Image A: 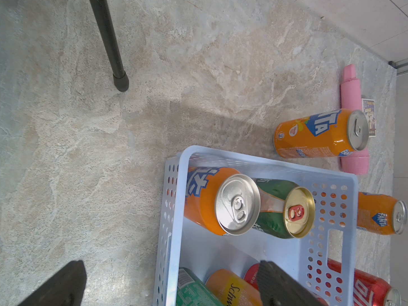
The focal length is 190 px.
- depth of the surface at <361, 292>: 355 millimetres
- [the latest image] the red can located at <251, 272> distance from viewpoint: 326 millimetres
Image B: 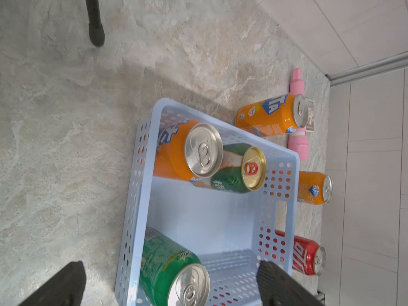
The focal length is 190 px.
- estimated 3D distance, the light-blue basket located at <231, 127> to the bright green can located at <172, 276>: 191 millimetres
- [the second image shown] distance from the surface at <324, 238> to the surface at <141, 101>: 814 millimetres
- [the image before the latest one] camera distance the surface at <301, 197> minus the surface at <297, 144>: -106 millimetres
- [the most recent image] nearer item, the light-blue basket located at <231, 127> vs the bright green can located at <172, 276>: the bright green can
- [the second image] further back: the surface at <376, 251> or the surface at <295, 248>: the surface at <376, 251>
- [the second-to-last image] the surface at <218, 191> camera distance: 172 millimetres
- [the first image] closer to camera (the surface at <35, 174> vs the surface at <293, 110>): the surface at <35, 174>
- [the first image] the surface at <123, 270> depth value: 223 millimetres
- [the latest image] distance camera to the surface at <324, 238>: 766 millimetres
